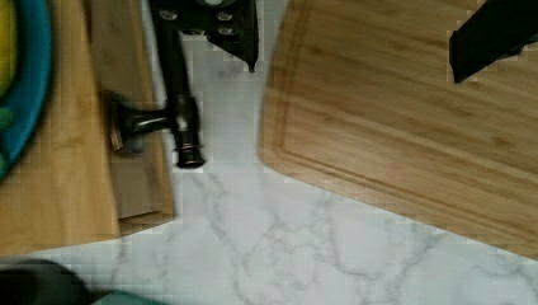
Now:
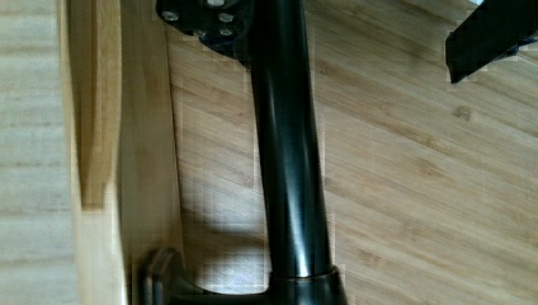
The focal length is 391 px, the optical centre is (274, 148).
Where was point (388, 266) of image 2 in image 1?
[486, 88]
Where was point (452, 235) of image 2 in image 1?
[524, 69]
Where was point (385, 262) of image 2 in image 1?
[484, 86]
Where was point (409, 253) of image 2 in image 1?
[498, 80]
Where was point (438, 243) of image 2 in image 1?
[516, 74]
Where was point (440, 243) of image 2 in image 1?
[517, 74]
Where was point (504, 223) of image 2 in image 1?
out of view
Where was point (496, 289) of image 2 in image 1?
out of view
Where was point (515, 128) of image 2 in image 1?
out of view
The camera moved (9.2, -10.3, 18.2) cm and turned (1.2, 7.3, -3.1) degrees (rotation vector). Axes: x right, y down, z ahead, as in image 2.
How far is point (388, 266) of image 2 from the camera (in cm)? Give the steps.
Match in image 1: (486, 88)
Lens distortion: small
With the camera's turn undone = (486, 88) rotated by (-1.2, -7.3, 3.1) degrees = (427, 109)
Parallax in y = 109 - 266 = -157 px
Pixels from centre = 109 - 148 = -39 px
Depth = (focal length · move down - pixels from centre · move ahead) / parallax = (391 · (-10.3) - (-39) · 18.2) / (-157) = (-4027.3 - (-709.8)) / (-157) = -3317.5 / (-157) = 21.1 cm
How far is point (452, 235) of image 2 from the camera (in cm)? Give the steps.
Match in image 1: (524, 69)
Lens distortion: small
With the camera's turn undone = (524, 69) rotated by (-1.2, -7.3, 3.1) degrees = (461, 94)
Parallax in y = 94 - 235 = -141 px
Pixels from centre = 94 - 148 = -54 px
Depth = (focal length · move down - pixels from centre · move ahead) / parallax = (391 · (-10.3) - (-54) · 18.2) / (-141) = (-4027.3 - (-982.8)) / (-141) = -3044.5 / (-141) = 21.6 cm
